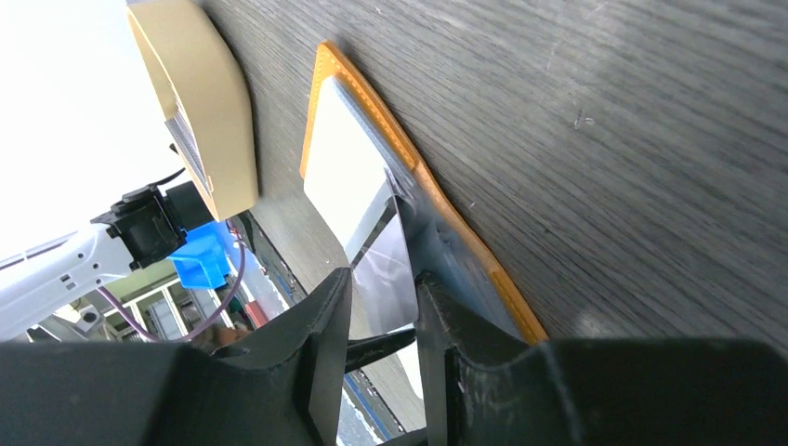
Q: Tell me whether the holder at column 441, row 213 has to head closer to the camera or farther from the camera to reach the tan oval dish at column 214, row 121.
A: farther
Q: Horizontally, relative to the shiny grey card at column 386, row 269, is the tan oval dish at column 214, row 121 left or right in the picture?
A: left
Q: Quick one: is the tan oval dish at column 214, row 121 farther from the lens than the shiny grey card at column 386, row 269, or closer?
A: farther
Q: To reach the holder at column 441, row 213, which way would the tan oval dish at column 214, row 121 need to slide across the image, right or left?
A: right
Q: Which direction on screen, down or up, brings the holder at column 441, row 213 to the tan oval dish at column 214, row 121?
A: up
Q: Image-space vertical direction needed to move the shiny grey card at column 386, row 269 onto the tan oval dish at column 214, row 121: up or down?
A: up
